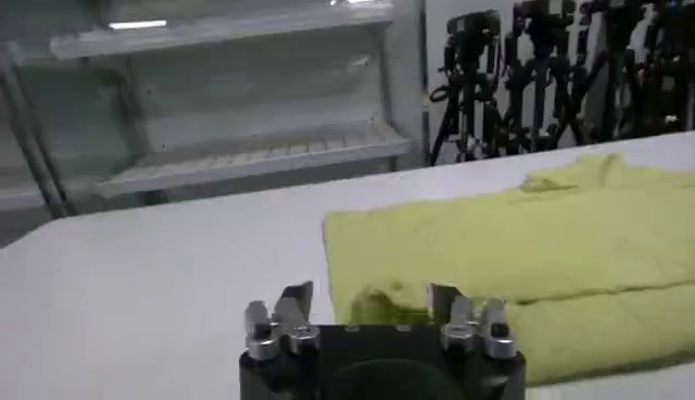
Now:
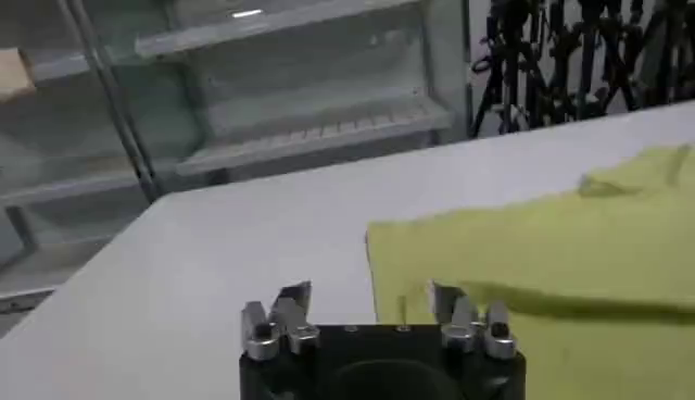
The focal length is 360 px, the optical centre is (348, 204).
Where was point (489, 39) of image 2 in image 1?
[446, 69]
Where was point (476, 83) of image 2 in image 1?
[433, 111]
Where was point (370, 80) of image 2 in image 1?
[326, 104]
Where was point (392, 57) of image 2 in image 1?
[349, 80]
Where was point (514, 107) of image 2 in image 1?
[471, 137]
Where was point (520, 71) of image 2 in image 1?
[477, 101]
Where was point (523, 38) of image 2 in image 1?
[480, 69]
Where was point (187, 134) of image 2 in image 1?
[116, 150]
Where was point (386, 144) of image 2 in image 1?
[340, 170]
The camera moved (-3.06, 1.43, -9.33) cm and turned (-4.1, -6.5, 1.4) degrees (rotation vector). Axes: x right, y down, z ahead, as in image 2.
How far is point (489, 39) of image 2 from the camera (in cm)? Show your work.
Same point in image 1: (446, 69)
Lens distortion: small
Without the rotation = (446, 69) rotated by (4.1, 6.5, -1.4) degrees = (491, 30)
Shift in y = 30 - 39 = -9 px, too small to triangulate
Depth by eye: about 124.5 cm
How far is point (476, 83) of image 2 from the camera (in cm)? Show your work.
Same point in image 1: (433, 111)
Lens distortion: small
Without the rotation = (433, 111) rotated by (4.1, 6.5, -1.4) degrees = (477, 76)
Shift in y = 76 - 83 = -7 px, too small to triangulate
Depth by eye: about 146.8 cm
